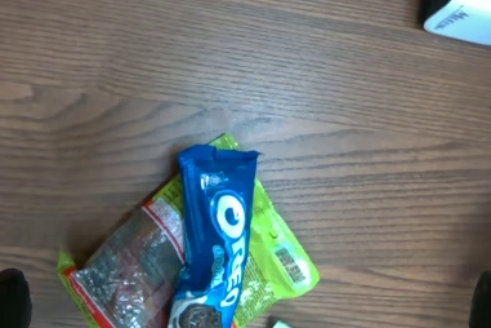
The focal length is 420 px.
The off-center distance of the blue wrapper seen at <218, 169> from the gripper centerline is 18 mm left.
In the photo, the green packet seen at <120, 288> is found to the left of the gripper.
